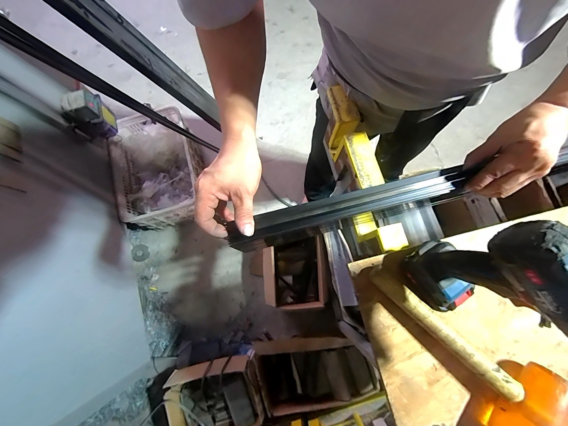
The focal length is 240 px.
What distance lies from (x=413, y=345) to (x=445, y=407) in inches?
3.52

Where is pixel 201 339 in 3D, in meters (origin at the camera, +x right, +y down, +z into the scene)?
(-0.416, 0.637, 1.223)

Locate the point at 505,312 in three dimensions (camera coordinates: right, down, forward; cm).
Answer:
(34.3, 15.4, 37.6)

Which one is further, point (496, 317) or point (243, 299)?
point (243, 299)

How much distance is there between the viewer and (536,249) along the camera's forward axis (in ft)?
0.619

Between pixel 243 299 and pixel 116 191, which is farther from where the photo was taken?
pixel 243 299

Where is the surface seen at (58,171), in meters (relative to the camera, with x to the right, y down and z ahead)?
(-0.812, -0.149, 0.874)

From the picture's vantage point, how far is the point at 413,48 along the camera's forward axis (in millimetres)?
275

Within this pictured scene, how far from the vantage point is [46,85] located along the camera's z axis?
99.1cm

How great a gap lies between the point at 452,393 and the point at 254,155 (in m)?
0.441

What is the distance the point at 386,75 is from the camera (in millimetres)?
351

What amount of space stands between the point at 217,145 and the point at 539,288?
58.00 inches

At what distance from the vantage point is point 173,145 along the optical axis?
1.369 meters

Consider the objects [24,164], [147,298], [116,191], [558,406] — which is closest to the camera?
[558,406]

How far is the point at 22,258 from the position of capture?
667 mm

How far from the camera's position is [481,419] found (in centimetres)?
34.3

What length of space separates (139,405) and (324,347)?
96.7 cm

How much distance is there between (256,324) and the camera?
1.250m

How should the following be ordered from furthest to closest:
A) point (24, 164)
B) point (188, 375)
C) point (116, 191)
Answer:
point (116, 191) → point (188, 375) → point (24, 164)

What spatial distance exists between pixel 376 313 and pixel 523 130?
31.6 cm

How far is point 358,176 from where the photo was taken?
0.442 meters

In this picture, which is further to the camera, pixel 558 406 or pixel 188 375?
pixel 188 375

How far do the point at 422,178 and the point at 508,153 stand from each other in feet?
0.336
